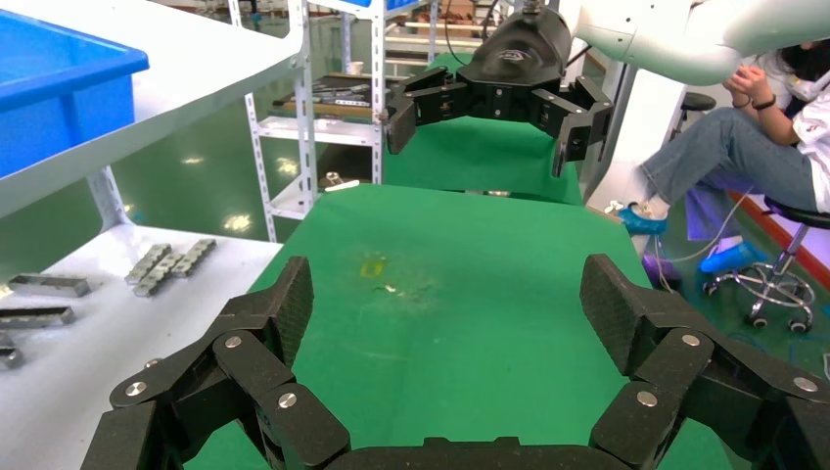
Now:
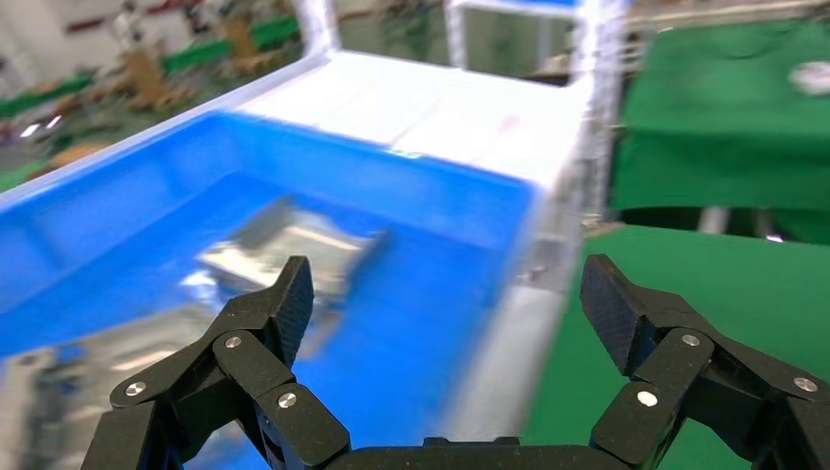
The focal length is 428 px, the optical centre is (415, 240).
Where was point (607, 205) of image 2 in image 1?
hidden
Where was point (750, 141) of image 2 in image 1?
[485, 134]
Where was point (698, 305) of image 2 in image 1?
[398, 235]
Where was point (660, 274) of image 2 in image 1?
[376, 216]
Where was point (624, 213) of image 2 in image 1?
hidden
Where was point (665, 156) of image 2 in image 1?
[424, 143]
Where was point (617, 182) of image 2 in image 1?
[388, 166]
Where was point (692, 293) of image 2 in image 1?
[397, 227]
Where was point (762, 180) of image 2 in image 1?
[498, 168]
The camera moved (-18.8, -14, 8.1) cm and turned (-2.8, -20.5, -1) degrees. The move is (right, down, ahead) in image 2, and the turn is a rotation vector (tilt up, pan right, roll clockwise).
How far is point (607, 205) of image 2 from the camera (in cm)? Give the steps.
In image 1: hidden, so can't triangulate
Depth by eye ≈ 132.8 cm
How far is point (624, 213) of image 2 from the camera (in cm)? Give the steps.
In image 1: hidden, so can't triangulate
Depth by eye ≈ 134.8 cm
